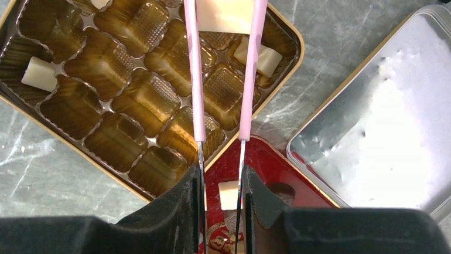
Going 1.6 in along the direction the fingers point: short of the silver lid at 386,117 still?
Yep
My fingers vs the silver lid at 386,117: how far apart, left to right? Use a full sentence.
The lateral offset of the silver lid at 386,117 from the gripper fingertips is 6.2 in to the right.
